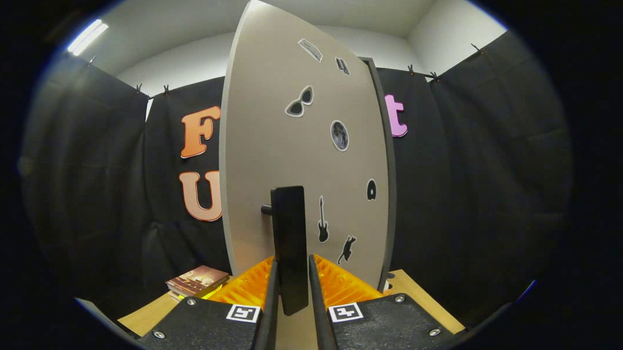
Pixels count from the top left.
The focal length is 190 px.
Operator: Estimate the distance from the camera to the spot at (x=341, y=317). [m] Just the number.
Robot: 0.06
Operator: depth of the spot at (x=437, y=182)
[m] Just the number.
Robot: 0.91
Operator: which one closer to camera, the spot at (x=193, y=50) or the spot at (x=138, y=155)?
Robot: spot at (x=138, y=155)
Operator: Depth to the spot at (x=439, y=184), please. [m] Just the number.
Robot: 0.91
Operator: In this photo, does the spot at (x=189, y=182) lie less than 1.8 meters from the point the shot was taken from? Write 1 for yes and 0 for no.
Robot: 1
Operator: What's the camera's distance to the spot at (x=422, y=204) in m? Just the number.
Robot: 0.91
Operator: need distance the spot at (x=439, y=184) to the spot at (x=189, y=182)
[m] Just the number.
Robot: 1.38
